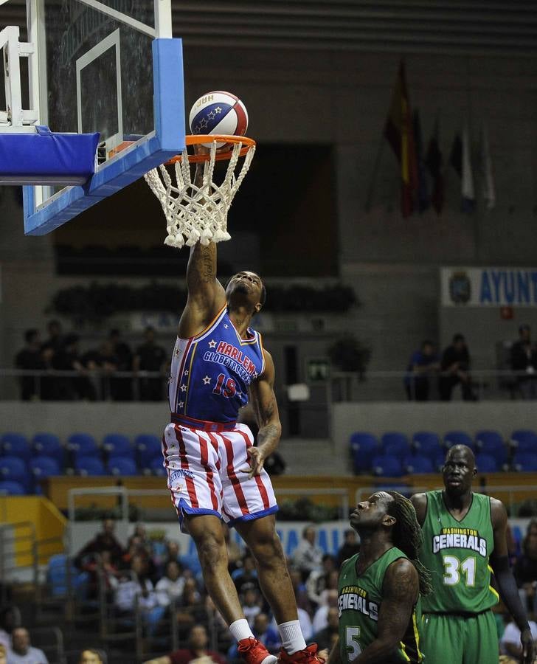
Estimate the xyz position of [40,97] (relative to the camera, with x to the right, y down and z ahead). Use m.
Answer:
(-1.22, -1.26, 6.71)

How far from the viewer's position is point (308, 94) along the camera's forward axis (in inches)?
1118

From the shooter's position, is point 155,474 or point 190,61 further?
point 190,61

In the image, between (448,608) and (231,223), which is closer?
(448,608)

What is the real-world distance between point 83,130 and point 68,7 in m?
0.75

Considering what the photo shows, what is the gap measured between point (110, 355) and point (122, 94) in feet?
55.0

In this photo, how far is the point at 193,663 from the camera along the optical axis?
8836 mm

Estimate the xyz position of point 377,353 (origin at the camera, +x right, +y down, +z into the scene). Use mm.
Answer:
(2414, 483, 27781)

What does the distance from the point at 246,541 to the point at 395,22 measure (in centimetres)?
2001

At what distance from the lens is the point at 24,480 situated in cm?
1983

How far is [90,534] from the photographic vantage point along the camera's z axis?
17406 mm

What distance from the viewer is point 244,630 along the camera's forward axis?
21.3 feet

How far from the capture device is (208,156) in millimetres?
6777

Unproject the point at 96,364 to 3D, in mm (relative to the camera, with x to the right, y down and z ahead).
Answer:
(-3112, 582, 22719)

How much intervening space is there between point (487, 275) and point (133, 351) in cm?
782

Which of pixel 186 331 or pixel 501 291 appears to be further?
pixel 501 291

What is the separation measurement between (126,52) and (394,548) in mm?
2824

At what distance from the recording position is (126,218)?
30.0 m

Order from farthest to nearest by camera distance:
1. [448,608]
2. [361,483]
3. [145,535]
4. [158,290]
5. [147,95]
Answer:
[158,290], [361,483], [145,535], [448,608], [147,95]

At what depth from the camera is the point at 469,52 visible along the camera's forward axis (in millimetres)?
27719

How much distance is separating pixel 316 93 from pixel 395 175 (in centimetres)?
260

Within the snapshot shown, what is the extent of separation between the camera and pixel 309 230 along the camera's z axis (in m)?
29.4

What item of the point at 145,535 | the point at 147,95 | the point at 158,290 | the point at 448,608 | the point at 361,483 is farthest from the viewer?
the point at 158,290
